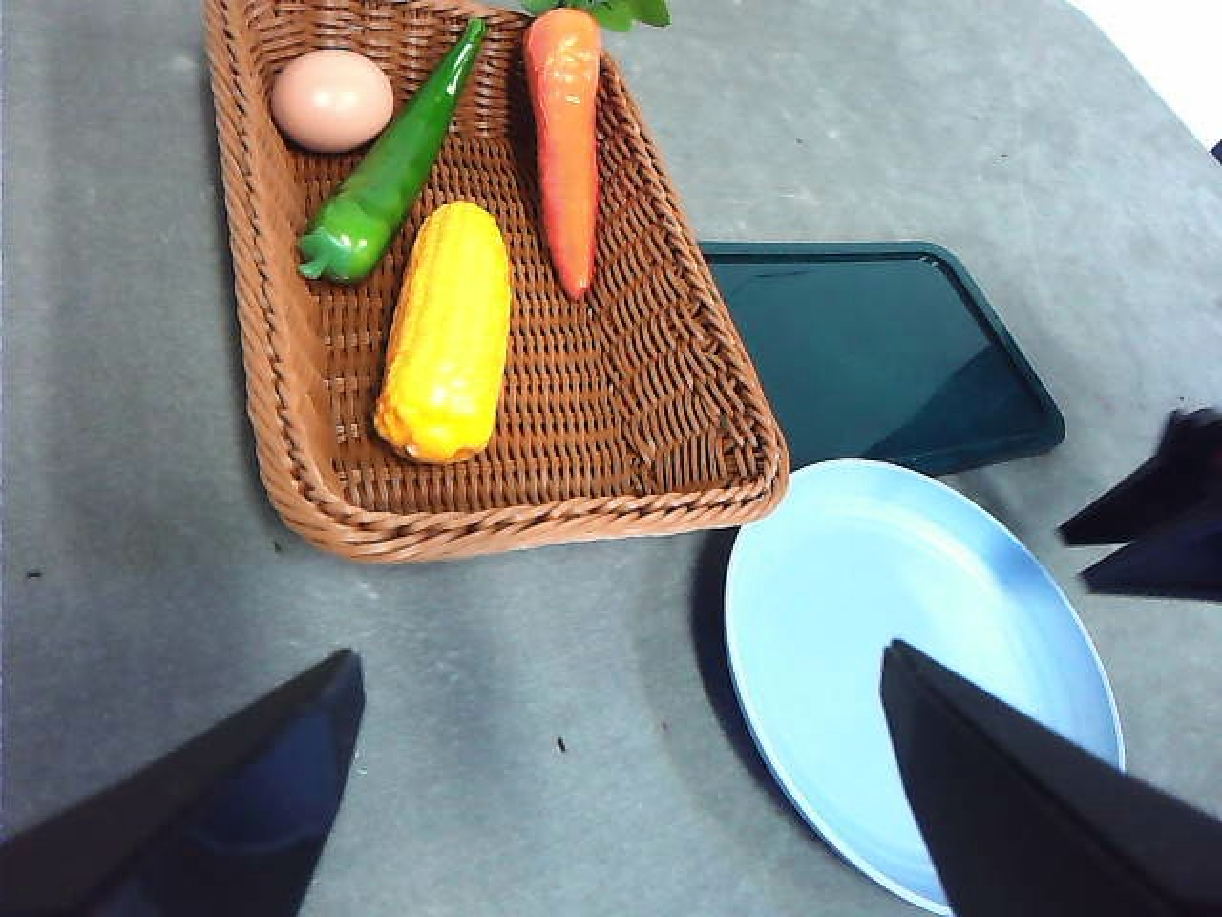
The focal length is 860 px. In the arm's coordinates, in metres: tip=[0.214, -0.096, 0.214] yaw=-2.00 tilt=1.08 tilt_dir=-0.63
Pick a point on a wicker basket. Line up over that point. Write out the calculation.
Wicker basket: pixel (711, 423)
Spot straight below the gripper: below the image
Error right in the image ≈ 0.089 m
Error up in the image ≈ 0.192 m
Image right, in the arm's axes = (cos(yaw), sin(yaw)) = (cos(-2.00), sin(-2.00)) = (-0.416, -0.909)
Image up, in the arm's axes = (-sin(yaw), cos(yaw)) = (0.909, -0.416)
Move = error right * image right + error up * image up = 0.089 * (-0.416, -0.909) + 0.192 * (0.909, -0.416) = (0.138, -0.161) m
Goal = tip + move = (0.214, -0.096) + (0.138, -0.161) = (0.352, -0.257) m
Length of the move = sqrt(0.138^2 + (-0.161)^2) = 0.212 m
Lined up already (within 0.02 m)? 0.212 >= 0.02, so no
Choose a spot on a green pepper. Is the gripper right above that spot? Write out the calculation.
Green pepper: pixel (386, 176)
Spot straight below the gripper: below the image
Error right in the image ≈ -0.065 m
Error up in the image ≈ 0.286 m
Image right, in the arm's axes = (cos(yaw), sin(yaw)) = (cos(-2.00), sin(-2.00)) = (-0.416, -0.909)
Image up, in the arm's axes = (-sin(yaw), cos(yaw)) = (0.909, -0.416)
Move = error right * image right + error up * image up = -0.065 * (-0.416, -0.909) + 0.286 * (0.909, -0.416) = (0.287, -0.060) m
Goal = tip + move = (0.214, -0.096) + (0.287, -0.060) = (0.501, -0.156) m
Length of the move = sqrt(0.287^2 + (-0.060)^2) = 0.293 m
Lined up (within 0.02 m)? 0.293 >= 0.02, so no
